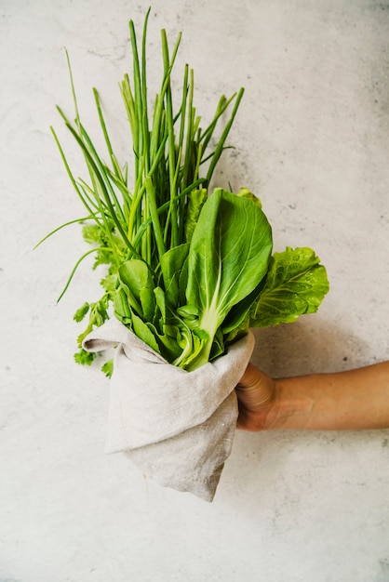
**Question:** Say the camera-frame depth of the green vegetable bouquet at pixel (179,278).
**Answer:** Around 24.3 inches.

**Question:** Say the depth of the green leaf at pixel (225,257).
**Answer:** Around 23.3 inches.

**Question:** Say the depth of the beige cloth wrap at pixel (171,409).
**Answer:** Around 24.4 inches.

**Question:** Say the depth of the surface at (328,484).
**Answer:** Around 34.0 inches.

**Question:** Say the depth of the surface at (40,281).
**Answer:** Around 31.1 inches.

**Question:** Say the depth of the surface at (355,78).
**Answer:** Around 32.3 inches.

